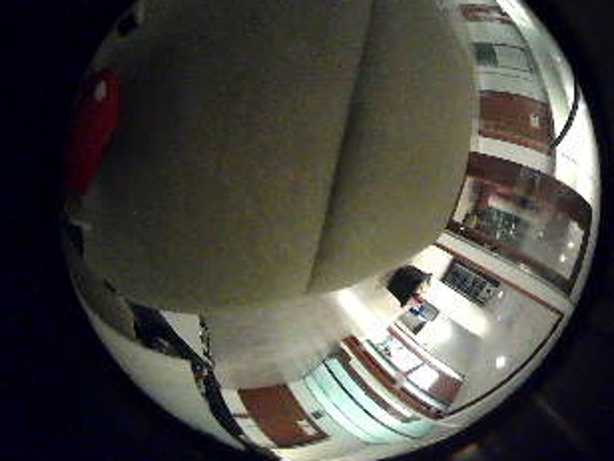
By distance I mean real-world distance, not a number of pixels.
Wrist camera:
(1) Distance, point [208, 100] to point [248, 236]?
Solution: roughly 10.3 cm
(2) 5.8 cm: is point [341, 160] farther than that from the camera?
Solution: yes
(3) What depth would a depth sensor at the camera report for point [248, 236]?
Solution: roughly 12.2 cm
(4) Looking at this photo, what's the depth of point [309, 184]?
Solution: roughly 11.9 cm
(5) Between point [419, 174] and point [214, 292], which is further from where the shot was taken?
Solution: point [419, 174]
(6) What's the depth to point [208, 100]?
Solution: roughly 5.8 cm
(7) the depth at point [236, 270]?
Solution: roughly 13.6 cm
